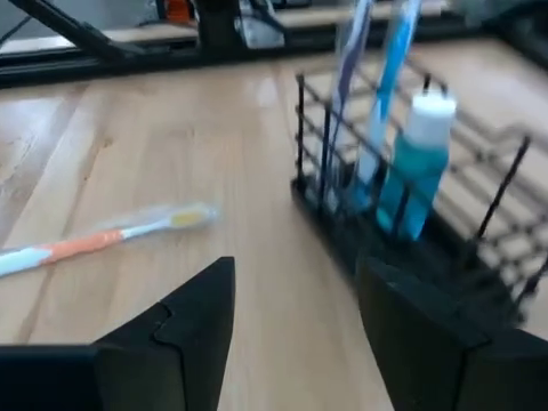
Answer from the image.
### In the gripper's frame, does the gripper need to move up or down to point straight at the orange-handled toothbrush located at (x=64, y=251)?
down

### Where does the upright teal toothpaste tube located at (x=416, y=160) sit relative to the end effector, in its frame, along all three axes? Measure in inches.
right by 2.9, then up by 0.4, then forward by 4.0

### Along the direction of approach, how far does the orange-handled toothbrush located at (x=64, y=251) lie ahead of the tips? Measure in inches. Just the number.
5.4

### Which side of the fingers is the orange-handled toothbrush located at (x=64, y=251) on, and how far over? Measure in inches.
left by 5.9

